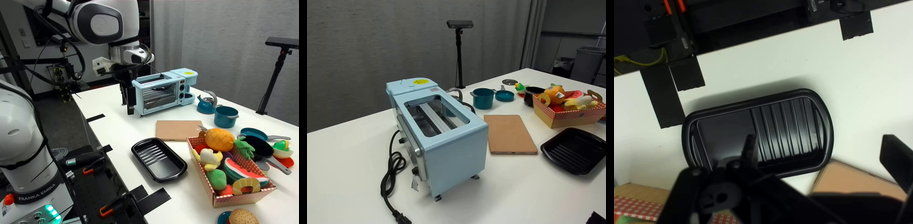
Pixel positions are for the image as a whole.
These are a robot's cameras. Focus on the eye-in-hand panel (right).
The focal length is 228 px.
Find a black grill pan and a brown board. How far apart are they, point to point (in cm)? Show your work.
Black grill pan: pixel (757, 127), depth ≈ 40.7 cm
Brown board: pixel (852, 179), depth ≈ 42.6 cm
Offset across the image ≈ 20.1 cm
Depth offset = 42.6 - 40.7 = 1.9 cm
Straight-line distance = √(offset across the image² + depth offset²) = √(20.1² + 1.9²) = 20.2 cm
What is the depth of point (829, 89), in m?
0.395
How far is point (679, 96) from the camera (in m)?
0.394
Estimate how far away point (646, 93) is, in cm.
39.2
